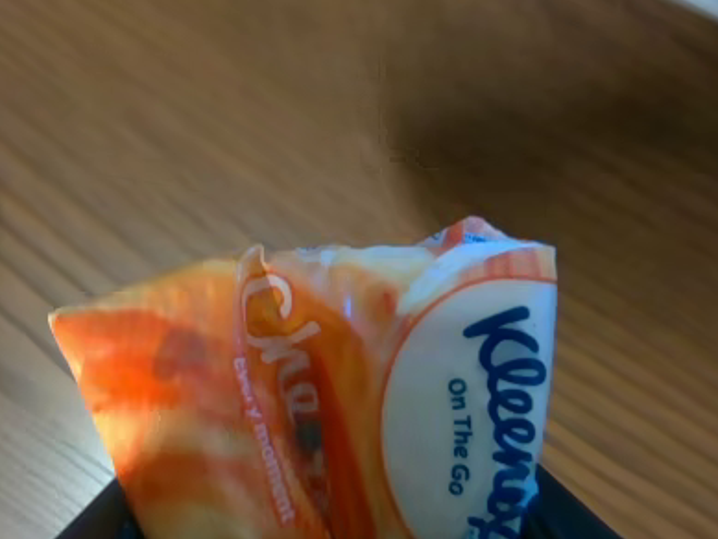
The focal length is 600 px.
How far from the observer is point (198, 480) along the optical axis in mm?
67

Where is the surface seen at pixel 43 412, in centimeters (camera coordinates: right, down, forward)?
(-10.5, 4.8, 19.1)

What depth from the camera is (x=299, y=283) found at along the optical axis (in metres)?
0.070

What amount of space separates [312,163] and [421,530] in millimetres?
125

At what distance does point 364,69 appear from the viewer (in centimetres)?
17.1

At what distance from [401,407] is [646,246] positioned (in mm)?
125

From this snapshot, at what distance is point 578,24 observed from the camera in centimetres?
16.3

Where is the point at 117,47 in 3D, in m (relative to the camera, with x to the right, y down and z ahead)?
(-0.074, -0.069, 0.179)

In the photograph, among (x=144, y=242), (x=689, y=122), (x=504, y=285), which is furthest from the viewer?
(x=144, y=242)

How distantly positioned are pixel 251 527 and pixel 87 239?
0.470 ft

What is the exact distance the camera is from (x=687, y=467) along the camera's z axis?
16.8cm

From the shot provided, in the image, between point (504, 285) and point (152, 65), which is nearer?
point (504, 285)

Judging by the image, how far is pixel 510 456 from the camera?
6.7cm

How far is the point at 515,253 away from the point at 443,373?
0.049ft

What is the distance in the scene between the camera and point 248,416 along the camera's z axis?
67 mm

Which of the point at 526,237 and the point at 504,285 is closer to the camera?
the point at 504,285

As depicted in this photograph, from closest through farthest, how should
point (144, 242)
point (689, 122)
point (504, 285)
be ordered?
point (504, 285)
point (689, 122)
point (144, 242)

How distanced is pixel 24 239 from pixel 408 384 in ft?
0.551

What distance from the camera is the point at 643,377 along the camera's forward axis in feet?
0.549

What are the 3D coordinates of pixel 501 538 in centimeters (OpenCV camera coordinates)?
(1.6, 3.0, 6.8)

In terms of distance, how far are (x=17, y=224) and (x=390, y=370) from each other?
0.553 feet

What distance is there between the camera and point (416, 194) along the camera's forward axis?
171 mm

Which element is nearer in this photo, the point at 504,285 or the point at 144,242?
the point at 504,285
